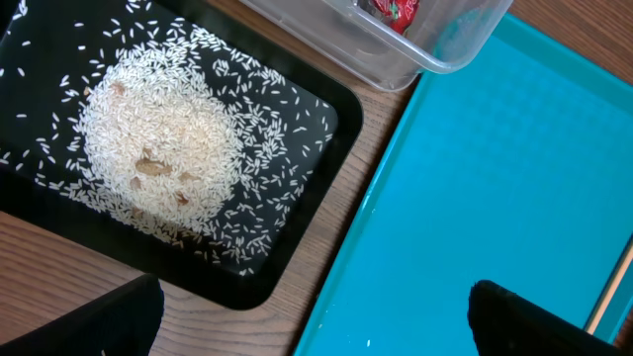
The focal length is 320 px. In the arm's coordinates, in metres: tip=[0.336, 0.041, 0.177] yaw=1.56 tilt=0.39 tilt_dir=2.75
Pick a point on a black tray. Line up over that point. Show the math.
Black tray: pixel (30, 202)
Where the gripper would land: (284, 198)
Gap right in the picture: about -0.188 m
Gap up in the picture: about 0.001 m
Picture right, in the arm's axes = (cos(yaw), sin(yaw)) = (cos(1.56), sin(1.56)) = (0.011, 1.000)
Picture up, in the arm's axes = (-sin(yaw), cos(yaw)) = (-1.000, 0.011)
Move = gap right * picture right + gap up * picture up = -0.188 * (0.011, 1.000) + 0.001 * (-1.000, 0.011) = (-0.003, -0.188) m
Target = tip + move = (0.336, 0.041) + (-0.003, -0.188) = (0.333, -0.147) m
Distance to move = sqrt((-0.003)^2 + (-0.188)^2) = 0.188 m
Lined up before the move (within 0.02 m)? 0.188 >= 0.02, so no
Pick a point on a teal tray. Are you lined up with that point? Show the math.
Teal tray: pixel (497, 204)
Where the gripper would land: (284, 198)
Gap right in the picture: about 0.200 m
Gap up in the picture: about -0.009 m
Picture right, in the arm's axes = (cos(yaw), sin(yaw)) = (cos(1.56), sin(1.56)) = (0.011, 1.000)
Picture up, in the arm's axes = (-sin(yaw), cos(yaw)) = (-1.000, 0.011)
Move = gap right * picture right + gap up * picture up = 0.200 * (0.011, 1.000) + (-0.009) * (-1.000, 0.011) = (0.011, 0.200) m
Target = tip + move = (0.336, 0.041) + (0.011, 0.200) = (0.347, 0.241) m
Distance to move = sqrt(0.011^2 + 0.200^2) = 0.200 m
Lined up (within 0.02 m)? 0.200 >= 0.02, so no
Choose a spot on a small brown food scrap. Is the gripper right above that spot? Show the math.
Small brown food scrap: pixel (150, 167)
Where the gripper would land: (284, 198)
Gap right in the picture: about -0.105 m
Gap up in the picture: about 0.026 m
Picture right, in the arm's axes = (cos(yaw), sin(yaw)) = (cos(1.56), sin(1.56)) = (0.011, 1.000)
Picture up, in the arm's axes = (-sin(yaw), cos(yaw)) = (-1.000, 0.011)
Move = gap right * picture right + gap up * picture up = -0.105 * (0.011, 1.000) + 0.026 * (-1.000, 0.011) = (-0.027, -0.105) m
Target = tip + move = (0.336, 0.041) + (-0.027, -0.105) = (0.309, -0.064) m
Distance to move = sqrt((-0.027)^2 + (-0.105)^2) = 0.108 m
Lined up (within 0.02 m)? 0.108 >= 0.02, so no
